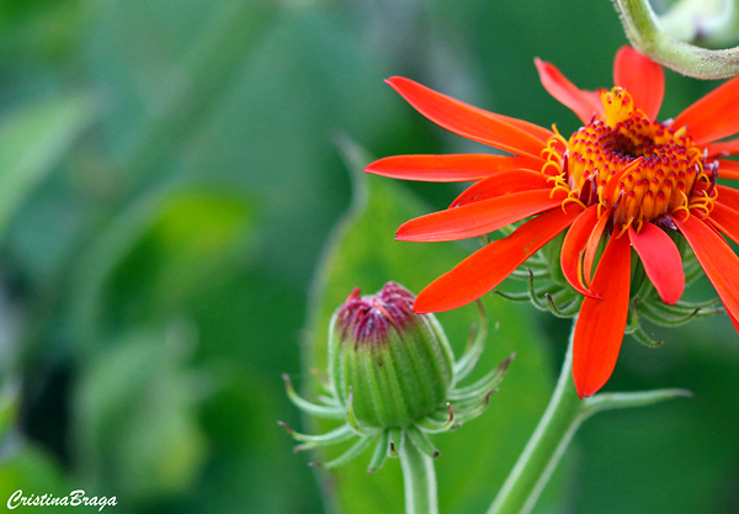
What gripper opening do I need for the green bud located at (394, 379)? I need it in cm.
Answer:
about 2.2 centimeters
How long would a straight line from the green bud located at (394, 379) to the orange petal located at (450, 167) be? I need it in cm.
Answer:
about 2.1 centimeters
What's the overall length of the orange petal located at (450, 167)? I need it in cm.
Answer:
about 1.7 centimeters
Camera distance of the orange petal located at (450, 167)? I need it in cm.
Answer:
about 11.7 centimeters
